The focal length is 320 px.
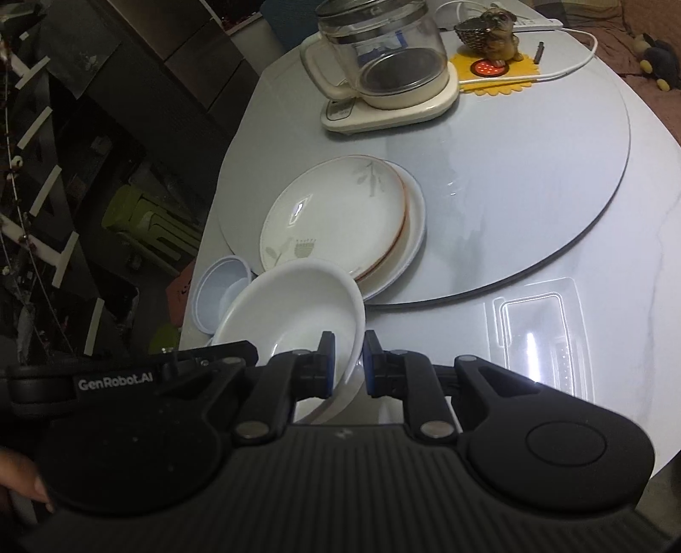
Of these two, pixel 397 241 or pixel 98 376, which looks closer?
pixel 98 376

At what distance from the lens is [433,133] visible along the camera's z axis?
416mm

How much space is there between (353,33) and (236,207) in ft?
1.16

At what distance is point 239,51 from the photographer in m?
1.47

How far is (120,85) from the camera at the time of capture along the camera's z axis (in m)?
1.08

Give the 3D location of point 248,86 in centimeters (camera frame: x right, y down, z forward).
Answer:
(-55.2, -99.8, 154.2)

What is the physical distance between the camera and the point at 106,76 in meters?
1.01

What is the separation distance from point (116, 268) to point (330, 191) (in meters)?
2.24

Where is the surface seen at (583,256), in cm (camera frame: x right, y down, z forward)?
(25.9, -0.6, 27.3)

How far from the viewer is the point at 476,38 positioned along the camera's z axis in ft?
1.38

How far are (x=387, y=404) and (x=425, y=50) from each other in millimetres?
429

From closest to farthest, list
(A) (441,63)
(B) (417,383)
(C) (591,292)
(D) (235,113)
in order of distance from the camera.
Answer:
1. (B) (417,383)
2. (C) (591,292)
3. (A) (441,63)
4. (D) (235,113)

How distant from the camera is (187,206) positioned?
6.456 ft

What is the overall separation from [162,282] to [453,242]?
2.00 metres

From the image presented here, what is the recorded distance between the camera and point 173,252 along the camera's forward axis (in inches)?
63.27

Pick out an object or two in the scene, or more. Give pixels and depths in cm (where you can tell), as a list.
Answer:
- white cable (591,54)
- dog figurine (496,64): 42.0 cm

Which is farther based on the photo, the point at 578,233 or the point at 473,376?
the point at 578,233

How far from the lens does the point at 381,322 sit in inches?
13.63
